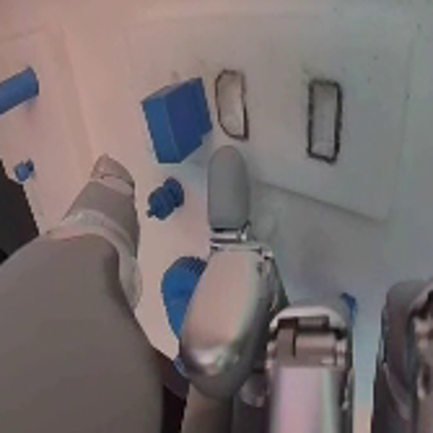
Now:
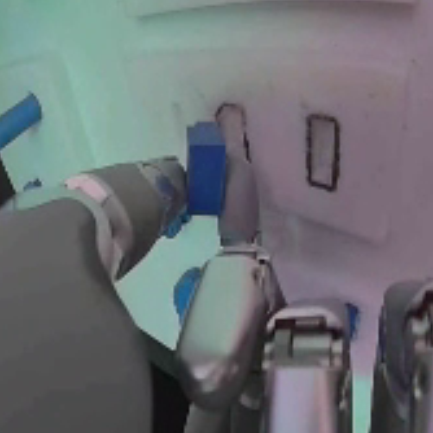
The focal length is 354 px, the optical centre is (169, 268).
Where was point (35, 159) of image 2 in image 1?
[28, 135]
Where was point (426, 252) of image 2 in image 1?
[429, 233]
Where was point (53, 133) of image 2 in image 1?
[49, 109]
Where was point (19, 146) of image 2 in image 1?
[12, 120]
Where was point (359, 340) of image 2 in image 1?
[358, 328]
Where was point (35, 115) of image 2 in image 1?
[31, 89]
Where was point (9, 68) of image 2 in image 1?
[9, 42]
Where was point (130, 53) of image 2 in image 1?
[132, 22]
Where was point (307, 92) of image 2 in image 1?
[309, 56]
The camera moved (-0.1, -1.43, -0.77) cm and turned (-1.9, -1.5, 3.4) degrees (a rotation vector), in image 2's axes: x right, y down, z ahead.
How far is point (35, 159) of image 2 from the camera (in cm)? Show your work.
Same point in image 1: (28, 135)
Lens distortion: too large to triangulate
Estimated depth ≈ 26.1 cm
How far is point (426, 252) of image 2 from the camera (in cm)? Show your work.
Same point in image 1: (429, 233)
Lens distortion: too large to triangulate
Estimated depth ≈ 10.9 cm
